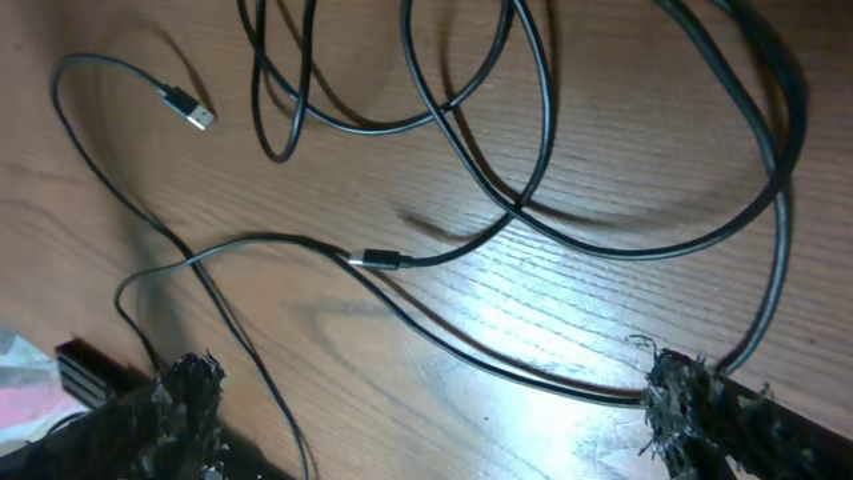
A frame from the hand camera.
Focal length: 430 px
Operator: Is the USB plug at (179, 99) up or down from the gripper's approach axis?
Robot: Go up.
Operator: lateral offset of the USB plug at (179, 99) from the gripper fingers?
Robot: Close to 161 millimetres to the left.
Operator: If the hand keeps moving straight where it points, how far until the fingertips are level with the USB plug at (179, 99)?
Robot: It's 220 millimetres.
